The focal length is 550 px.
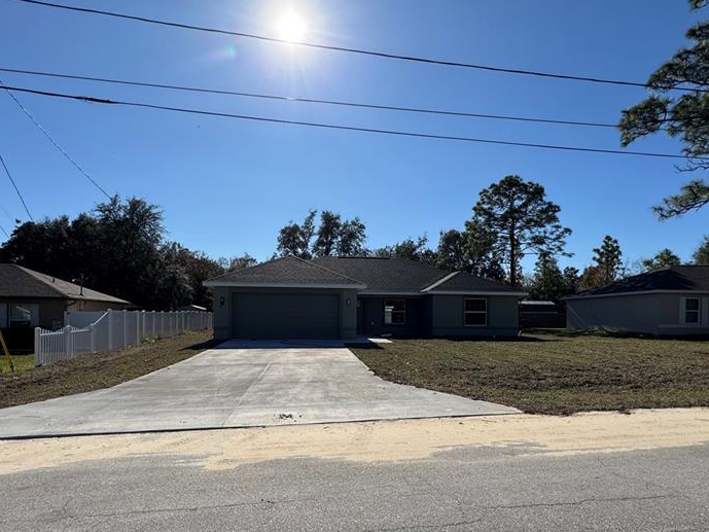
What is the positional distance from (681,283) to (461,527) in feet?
101

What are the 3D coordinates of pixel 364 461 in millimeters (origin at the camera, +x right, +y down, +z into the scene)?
(109, 2058, 5628)

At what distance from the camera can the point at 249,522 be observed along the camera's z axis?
392cm

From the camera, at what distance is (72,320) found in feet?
73.3

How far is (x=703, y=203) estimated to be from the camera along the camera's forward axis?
24.7 metres

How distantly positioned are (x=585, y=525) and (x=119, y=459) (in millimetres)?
4633

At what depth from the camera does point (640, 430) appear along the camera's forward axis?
7078 mm

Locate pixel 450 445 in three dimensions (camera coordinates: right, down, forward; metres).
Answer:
(1.13, 2.12, 6.33)

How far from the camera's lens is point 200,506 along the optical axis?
4.26 m

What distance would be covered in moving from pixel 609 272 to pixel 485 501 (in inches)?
2340

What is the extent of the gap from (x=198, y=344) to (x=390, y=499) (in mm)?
18322

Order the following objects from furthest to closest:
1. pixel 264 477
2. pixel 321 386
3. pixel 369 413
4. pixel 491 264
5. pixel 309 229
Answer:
pixel 309 229 > pixel 491 264 > pixel 321 386 > pixel 369 413 > pixel 264 477

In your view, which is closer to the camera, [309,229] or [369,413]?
[369,413]

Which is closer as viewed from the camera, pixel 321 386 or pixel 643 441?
pixel 643 441

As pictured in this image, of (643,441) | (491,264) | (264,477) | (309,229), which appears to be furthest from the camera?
(309,229)

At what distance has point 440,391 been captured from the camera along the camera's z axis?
34.6ft

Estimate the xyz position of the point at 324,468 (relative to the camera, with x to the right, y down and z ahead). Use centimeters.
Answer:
(-30, 203, 535)

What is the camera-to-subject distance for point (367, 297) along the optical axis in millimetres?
28262

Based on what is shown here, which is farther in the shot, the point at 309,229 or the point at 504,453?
the point at 309,229

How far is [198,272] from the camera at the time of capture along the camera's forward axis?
182ft

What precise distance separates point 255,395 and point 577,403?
18.8ft

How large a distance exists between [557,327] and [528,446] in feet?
125

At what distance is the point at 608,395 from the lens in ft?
33.2
